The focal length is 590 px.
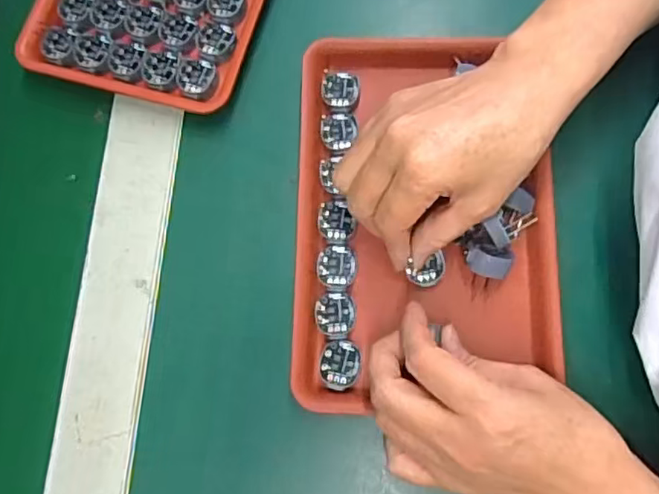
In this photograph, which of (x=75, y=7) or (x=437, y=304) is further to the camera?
(x=75, y=7)

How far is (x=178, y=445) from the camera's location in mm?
369

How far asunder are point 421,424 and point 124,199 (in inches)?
9.52

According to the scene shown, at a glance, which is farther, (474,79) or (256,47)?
(256,47)

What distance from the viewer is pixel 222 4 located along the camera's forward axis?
0.410 metres

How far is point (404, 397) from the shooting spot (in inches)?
12.14

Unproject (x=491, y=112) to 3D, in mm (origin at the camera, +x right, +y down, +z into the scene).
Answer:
(82, -69, 297)

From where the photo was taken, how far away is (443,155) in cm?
29.1

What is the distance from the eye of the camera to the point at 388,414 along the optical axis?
0.316 m

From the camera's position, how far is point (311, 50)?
38.9 centimetres

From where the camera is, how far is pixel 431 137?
294 mm

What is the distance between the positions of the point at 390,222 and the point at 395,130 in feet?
0.160

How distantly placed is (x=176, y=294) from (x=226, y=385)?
66 millimetres

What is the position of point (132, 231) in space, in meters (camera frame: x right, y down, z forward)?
(-0.131, -0.011, 0.395)

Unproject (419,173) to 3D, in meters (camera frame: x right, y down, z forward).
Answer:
(0.045, -0.037, 0.294)

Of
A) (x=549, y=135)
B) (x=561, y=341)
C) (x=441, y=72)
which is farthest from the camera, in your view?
(x=441, y=72)

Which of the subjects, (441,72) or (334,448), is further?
(441,72)

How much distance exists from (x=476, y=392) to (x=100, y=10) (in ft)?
1.169

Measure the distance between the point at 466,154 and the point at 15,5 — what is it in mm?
997

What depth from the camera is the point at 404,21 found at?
16.33 inches

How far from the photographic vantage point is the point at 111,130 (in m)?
0.414

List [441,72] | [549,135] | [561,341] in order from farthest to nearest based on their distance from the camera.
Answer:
[441,72]
[561,341]
[549,135]

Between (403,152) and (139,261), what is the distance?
7.70 inches
